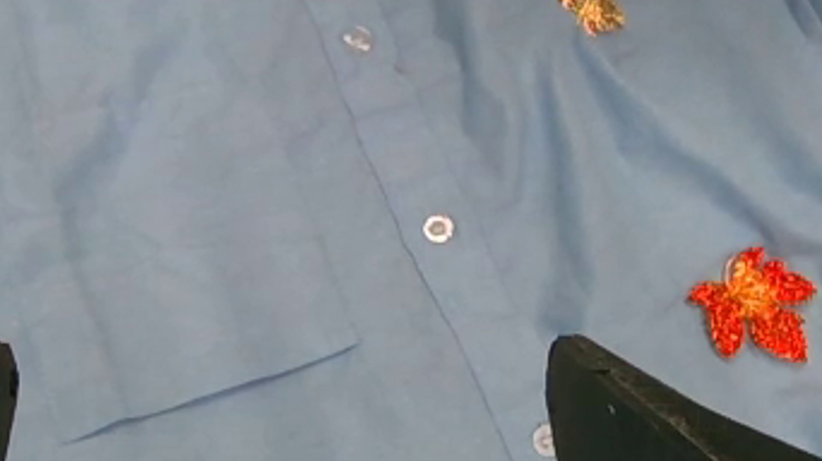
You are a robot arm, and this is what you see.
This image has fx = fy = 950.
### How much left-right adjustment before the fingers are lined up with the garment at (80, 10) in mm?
left: 90 millimeters

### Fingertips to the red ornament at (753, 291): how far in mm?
274 millimeters

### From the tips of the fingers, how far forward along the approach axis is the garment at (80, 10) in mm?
247 millimeters

